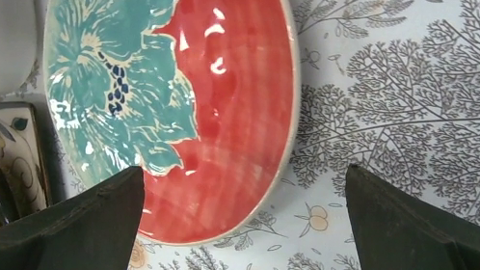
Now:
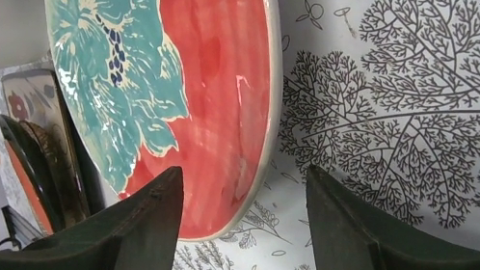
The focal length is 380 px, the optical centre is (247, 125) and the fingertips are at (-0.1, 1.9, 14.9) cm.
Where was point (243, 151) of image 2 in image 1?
[258, 163]
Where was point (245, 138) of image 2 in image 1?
[260, 152]
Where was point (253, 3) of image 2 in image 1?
[275, 48]
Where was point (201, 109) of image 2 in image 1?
[212, 131]
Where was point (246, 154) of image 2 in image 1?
[261, 165]
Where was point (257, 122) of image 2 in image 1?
[275, 139]
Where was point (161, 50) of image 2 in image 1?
[172, 83]
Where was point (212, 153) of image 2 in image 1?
[222, 167]
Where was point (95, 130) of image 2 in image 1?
[87, 156]
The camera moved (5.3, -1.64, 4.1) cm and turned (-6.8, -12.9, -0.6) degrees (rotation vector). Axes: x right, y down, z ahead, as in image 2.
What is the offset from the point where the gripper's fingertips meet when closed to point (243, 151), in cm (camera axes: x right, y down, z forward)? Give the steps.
In image 1: (258, 163)
Lens distortion: small
With the camera's turn undone = (258, 163) rotated by (6.8, 12.9, 0.6) degrees = (345, 119)
Disparity in x = 345 − 243 = 102 px
Pixels from centre = 345 − 247 = 98 px
Depth = (focal length × move right − pixels from centre × move ahead) ÷ disparity = (380 × 5.3 − 98 × 4.1) ÷ 102 = (2014 − 401.8) ÷ 102 = 1612.2 ÷ 102 = 15.8 cm
Right of the camera = (x − centre x) × depth ÷ focal length = (243 − 247) × 15.8 ÷ 380 = -0.2 cm
Down from the camera = (y − centre y) × depth ÷ focal length = (151 − 125) × 15.8 ÷ 380 = 1.1 cm
Offset = (right, down, depth) − fingertips = (-0.2, 1.1, 15.8) − (-0.1, 1.9, 14.9) = (-0.1, -0.8, 0.9) cm
Is that point where the fingertips would close? maybe
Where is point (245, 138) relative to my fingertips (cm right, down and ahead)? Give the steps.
In image 1: (260, 152)
Lens distortion: small
With the camera's turn undone = (260, 152) rotated by (6.8, 12.9, 0.6) degrees = (348, 107)
Disparity in x = 348 − 245 = 103 px
Pixels from centre = 348 − 247 = 101 px
Depth = (focal length × move right − pixels from centre × move ahead) ÷ disparity = (380 × 5.3 − 101 × 4.1) ÷ 103 = (2014 − 414.1) ÷ 103 = 1599.9 ÷ 103 = 15.5 cm
Right of the camera = (x − centre x) × depth ÷ focal length = (245 − 247) × 15.5 ÷ 380 = -0.1 cm
Down from the camera = (y − centre y) × depth ÷ focal length = (138 − 125) × 15.5 ÷ 380 = 0.5 cm
Offset = (right, down, depth) − fingertips = (-0.1, 0.5, 15.5) − (-0.1, 1.9, 14.9) = (0.0, -1.4, 0.6) cm
Is that point where the fingertips would close? maybe
